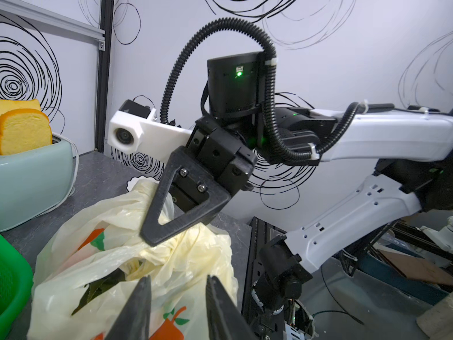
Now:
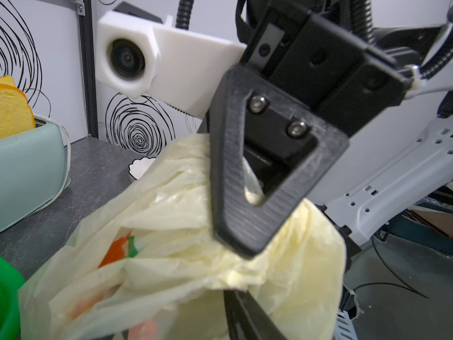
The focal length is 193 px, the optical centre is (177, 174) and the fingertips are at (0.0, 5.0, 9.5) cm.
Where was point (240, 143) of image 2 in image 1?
[165, 193]
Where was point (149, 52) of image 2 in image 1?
[135, 136]
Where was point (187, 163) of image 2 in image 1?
[142, 196]
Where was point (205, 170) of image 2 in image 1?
[147, 203]
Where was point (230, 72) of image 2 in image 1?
[173, 153]
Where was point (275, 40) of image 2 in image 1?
[200, 138]
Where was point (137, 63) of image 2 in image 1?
[130, 138]
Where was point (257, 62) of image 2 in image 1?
[194, 145]
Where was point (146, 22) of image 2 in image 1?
[137, 117]
